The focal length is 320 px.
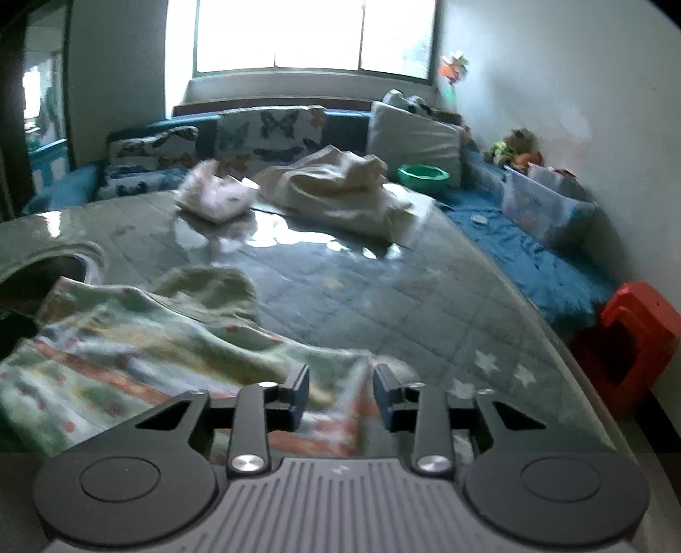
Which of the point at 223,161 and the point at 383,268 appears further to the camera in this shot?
the point at 223,161

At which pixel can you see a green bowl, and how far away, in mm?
(424, 175), 1615 mm

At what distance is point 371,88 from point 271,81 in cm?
81.9

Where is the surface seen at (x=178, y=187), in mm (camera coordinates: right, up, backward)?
(-862, 570, -1465)

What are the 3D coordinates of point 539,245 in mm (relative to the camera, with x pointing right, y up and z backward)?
(847, 208, -1139)

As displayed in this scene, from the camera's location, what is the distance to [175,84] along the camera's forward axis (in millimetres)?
1597

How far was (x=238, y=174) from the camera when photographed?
1593mm

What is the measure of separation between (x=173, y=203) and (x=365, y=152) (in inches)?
61.57

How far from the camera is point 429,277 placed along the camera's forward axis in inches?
12.80

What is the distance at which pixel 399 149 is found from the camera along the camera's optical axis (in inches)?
66.26

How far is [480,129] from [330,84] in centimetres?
122.4

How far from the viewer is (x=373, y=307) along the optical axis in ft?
0.919

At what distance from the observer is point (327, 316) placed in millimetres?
266

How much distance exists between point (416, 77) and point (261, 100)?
1449mm

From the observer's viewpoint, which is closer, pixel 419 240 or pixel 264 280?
pixel 264 280

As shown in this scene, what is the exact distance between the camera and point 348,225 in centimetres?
39.4

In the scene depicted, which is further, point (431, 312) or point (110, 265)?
point (110, 265)

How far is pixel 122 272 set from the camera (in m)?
0.299

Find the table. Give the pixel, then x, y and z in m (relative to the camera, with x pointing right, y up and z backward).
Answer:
[383, 289], at (0.042, 0.004, -0.303)
